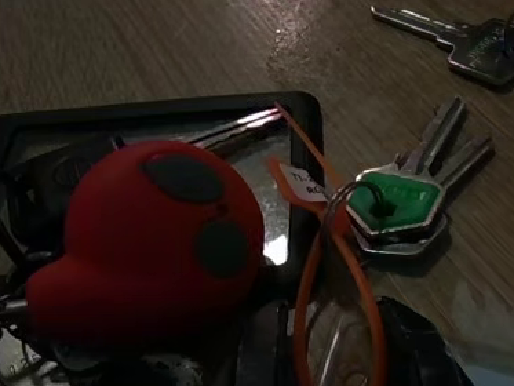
[request] For my lab report, what is the width of the round red fob at column 146, row 243?
[reply] 3.9 cm.
[request] Please report the distance between the lens and the black-rimmed tray at column 126, row 126.
[reply] 16.5 cm.
[request] For my depth test, please say which of the round red fob at column 146, row 243 and the green-headed key at column 398, row 201 is the farther object.
[reply] The green-headed key.
